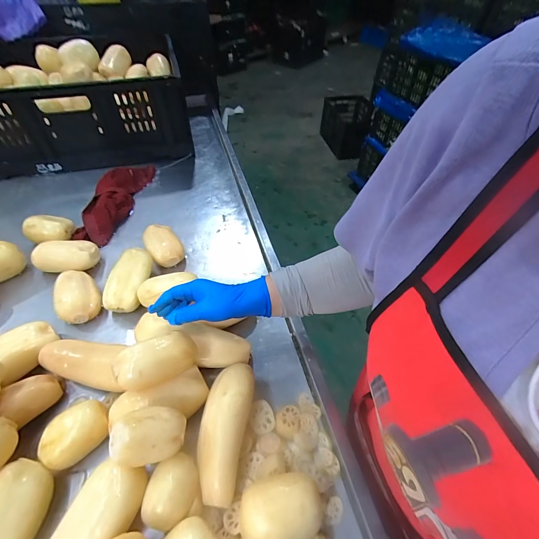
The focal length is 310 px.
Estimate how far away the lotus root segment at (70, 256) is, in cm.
64.0
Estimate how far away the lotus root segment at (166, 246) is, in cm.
68.4
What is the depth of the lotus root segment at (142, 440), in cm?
38.9
